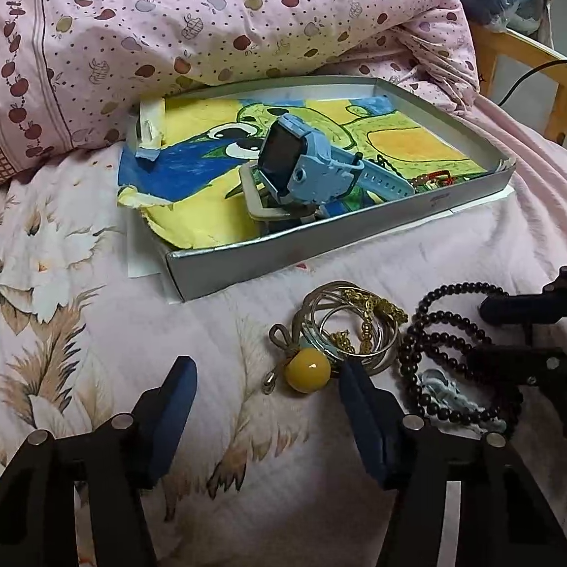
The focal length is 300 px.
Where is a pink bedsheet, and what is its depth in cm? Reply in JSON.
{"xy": [17, 325], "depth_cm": 13.3}
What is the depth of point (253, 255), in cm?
14.6
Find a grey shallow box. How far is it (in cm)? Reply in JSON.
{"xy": [198, 272], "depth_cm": 14.1}
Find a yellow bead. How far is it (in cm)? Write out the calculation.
Position in the image: (308, 372)
Edges: (292, 387), (324, 355)
Size in the image = √((324 − 292)² + (387 − 355)²) = 45 px
Actual size ≈ 1.8 cm
Depth = focal length × actual size / size in the image = 300 × 1.8 / 45 = 12.0 cm
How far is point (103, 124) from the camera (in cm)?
24.6
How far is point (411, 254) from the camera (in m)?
0.174
